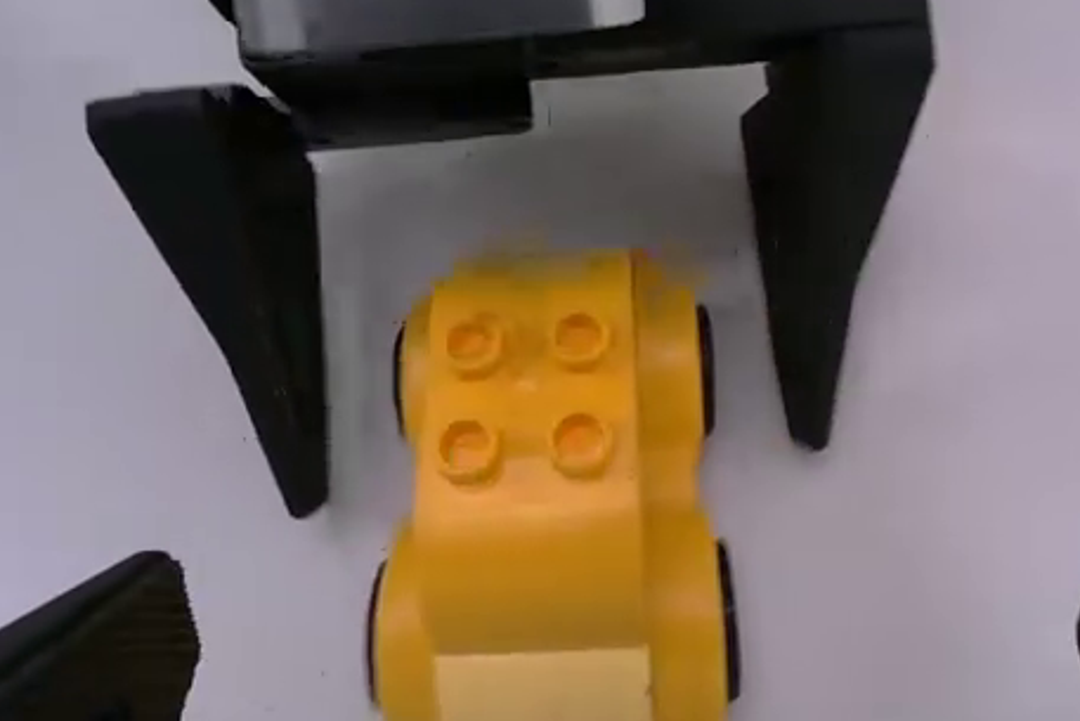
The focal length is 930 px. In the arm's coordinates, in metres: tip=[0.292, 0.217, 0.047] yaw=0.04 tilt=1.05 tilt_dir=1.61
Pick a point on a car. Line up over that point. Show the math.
Car: pixel (544, 556)
Going straight down, the gripper lands at: (637, 685)
Offset right in the image ≈ -0.012 m
Offset up in the image ≈ 0.014 m
Image right, in the arm's axes = (cos(yaw), sin(yaw)) = (cos(0.04), sin(0.04)) = (0.999, 0.040)
Image up, in the arm's axes = (-sin(yaw), cos(yaw)) = (-0.040, 0.999)
Move = offset right × image right + offset up × image up = -0.012 × (0.999, 0.040) + 0.014 × (-0.040, 0.999) = (-0.013, 0.014) m
Goal = tip + move = (0.292, 0.217) + (-0.013, 0.014) = (0.279, 0.231) m
Distance to move = √((-0.013)² + 0.014²) = 0.019 m
Lined up to begin with (within 0.02 m)? 0.019 < 0.02, so yes
